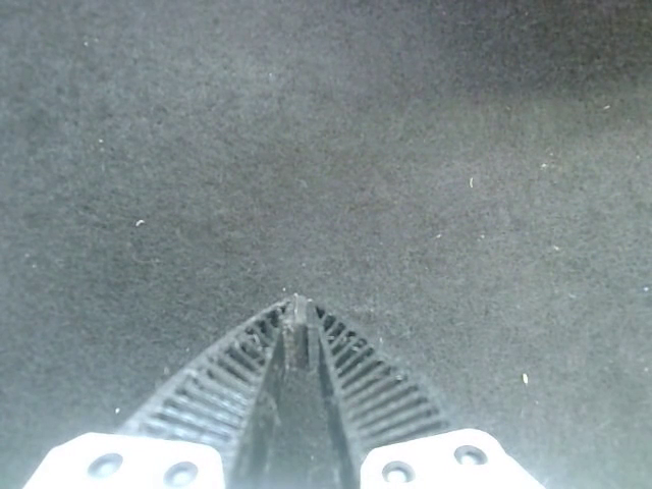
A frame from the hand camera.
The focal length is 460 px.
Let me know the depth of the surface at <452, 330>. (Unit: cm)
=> Approximately 13.5 cm
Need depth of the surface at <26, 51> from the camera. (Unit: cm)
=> Approximately 15.2 cm
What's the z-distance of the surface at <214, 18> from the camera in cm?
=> Approximately 15.0 cm
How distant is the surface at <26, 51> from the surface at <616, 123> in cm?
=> Approximately 18.8 cm
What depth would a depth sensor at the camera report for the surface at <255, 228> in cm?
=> Approximately 14.1 cm
